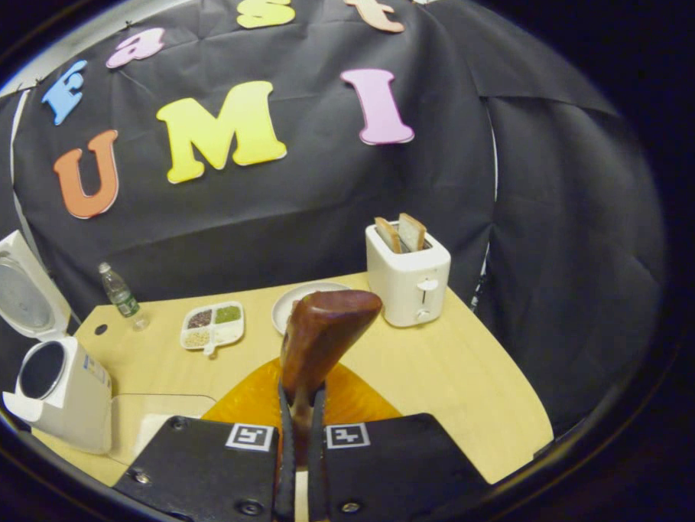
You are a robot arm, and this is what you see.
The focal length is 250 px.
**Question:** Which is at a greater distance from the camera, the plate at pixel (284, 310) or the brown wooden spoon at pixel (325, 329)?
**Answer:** plate

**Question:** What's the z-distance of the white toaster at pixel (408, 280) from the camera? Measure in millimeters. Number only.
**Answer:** 418

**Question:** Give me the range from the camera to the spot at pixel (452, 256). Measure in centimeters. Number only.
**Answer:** 90.8

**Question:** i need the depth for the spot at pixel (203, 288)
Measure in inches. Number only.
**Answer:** 27.9

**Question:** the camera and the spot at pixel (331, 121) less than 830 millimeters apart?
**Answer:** Yes

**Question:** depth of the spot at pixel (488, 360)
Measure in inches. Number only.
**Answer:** 14.7

